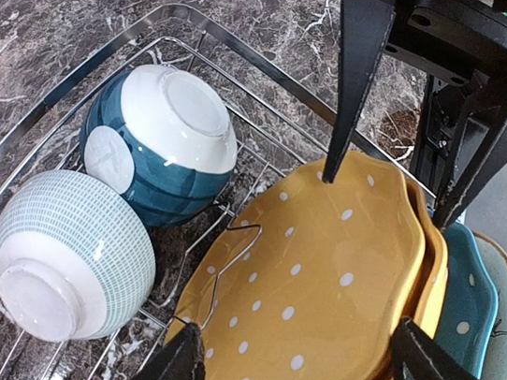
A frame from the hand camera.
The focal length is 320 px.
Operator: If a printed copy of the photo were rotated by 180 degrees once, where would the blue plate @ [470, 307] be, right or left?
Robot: left
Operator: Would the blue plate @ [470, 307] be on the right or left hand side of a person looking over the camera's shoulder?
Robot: right
